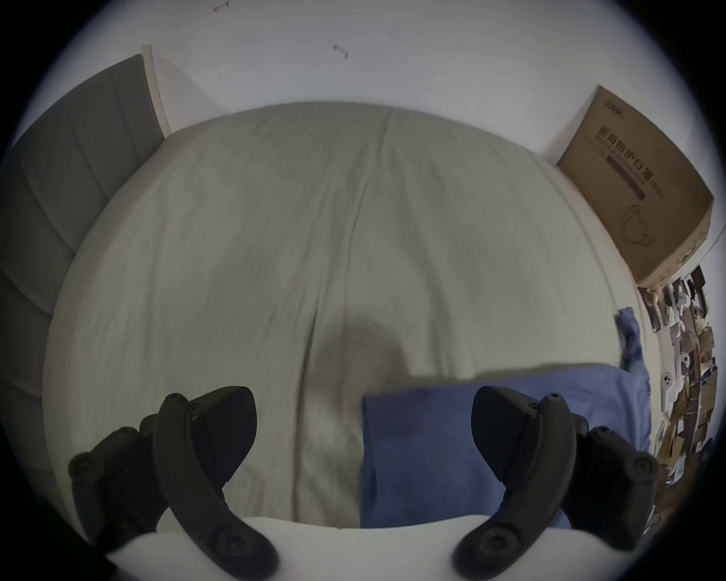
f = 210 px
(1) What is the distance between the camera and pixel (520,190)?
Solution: 0.301 meters
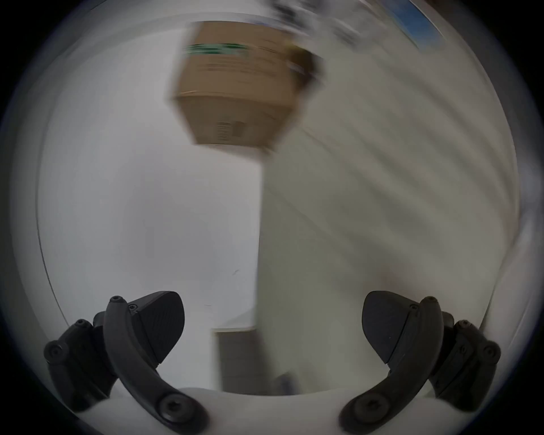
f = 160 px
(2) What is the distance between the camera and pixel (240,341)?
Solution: 1.020 meters
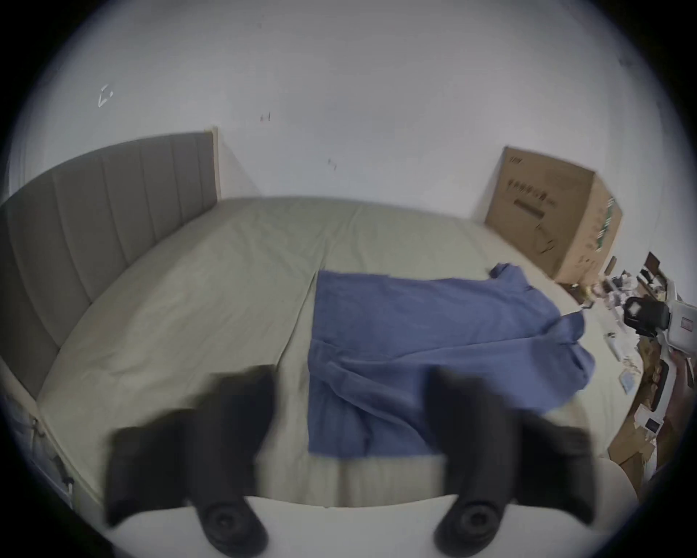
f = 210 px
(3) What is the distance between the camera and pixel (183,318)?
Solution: 0.288 meters
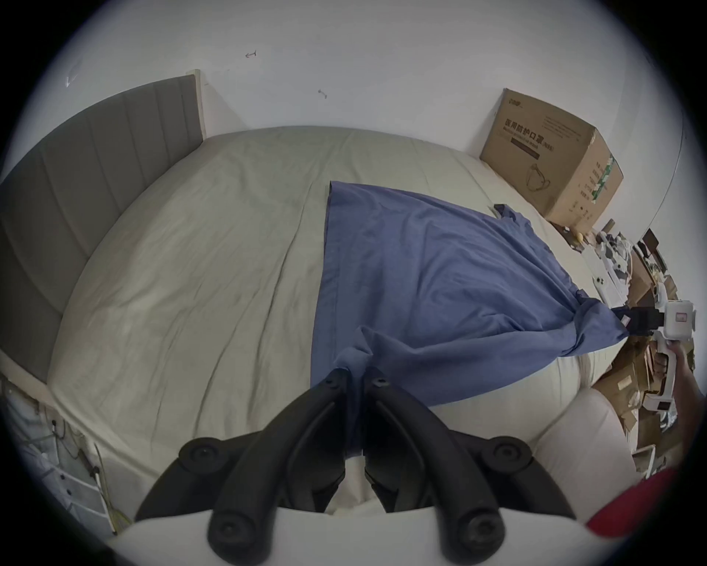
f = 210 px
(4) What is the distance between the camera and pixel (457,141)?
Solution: 0.904 meters
